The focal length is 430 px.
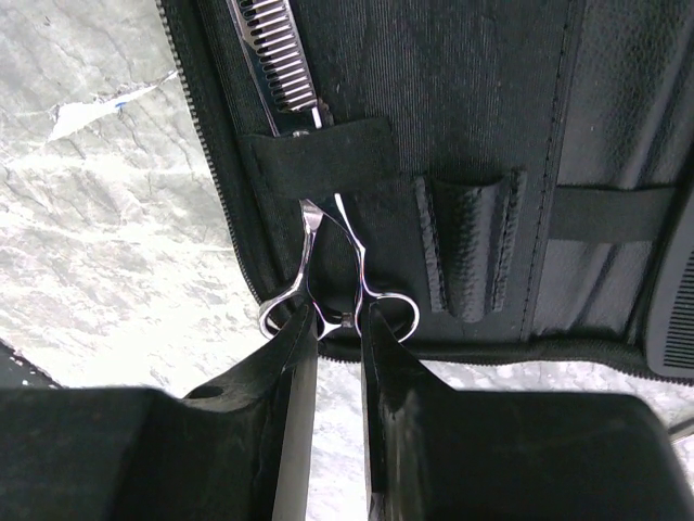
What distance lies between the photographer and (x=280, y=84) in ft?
0.341

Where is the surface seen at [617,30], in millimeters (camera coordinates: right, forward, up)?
(58, 93, 50)

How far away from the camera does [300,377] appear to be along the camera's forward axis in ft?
0.298

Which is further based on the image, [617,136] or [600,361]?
[600,361]

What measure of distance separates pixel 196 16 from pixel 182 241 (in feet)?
0.244

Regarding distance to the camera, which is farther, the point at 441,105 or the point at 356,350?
the point at 356,350

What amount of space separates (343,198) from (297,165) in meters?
0.018

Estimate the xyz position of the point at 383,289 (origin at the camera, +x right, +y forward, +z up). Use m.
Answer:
(0.009, 0.143, -0.010)

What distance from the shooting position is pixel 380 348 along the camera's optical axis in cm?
9.8

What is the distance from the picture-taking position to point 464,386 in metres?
0.188

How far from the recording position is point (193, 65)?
101 millimetres

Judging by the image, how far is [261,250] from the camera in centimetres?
13.8

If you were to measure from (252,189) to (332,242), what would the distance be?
0.029 m

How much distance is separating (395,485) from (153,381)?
7.52 inches

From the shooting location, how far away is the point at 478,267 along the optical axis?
0.130 m

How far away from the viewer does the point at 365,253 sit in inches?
5.41

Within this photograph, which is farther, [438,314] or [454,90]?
[438,314]
